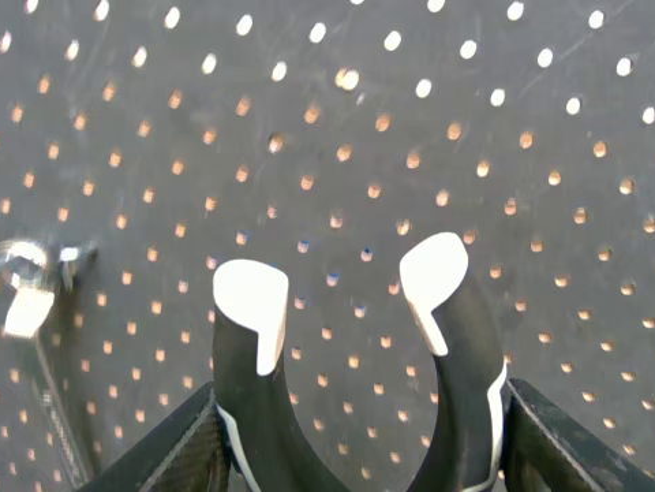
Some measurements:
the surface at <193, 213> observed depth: 18.5 cm.
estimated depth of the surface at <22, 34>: 17.2 cm.
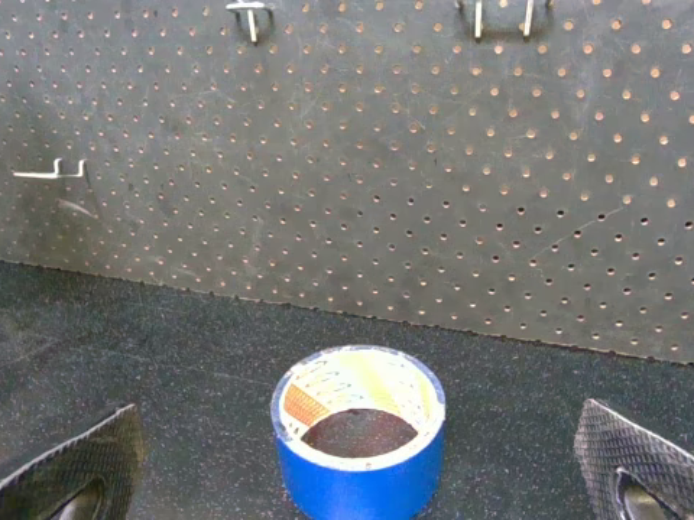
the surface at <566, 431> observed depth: 29.0 cm.
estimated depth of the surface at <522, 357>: 35.1 cm.
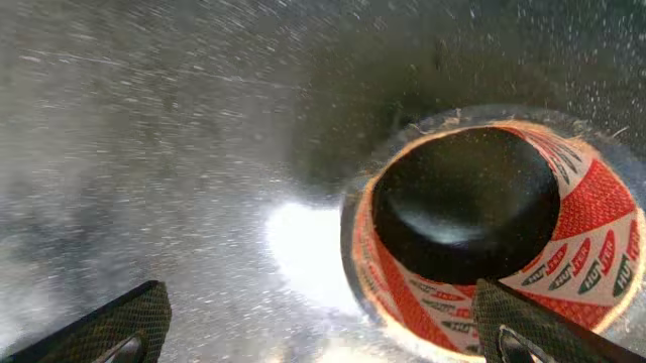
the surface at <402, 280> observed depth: 14.7 cm.
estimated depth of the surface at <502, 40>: 13.8 cm.
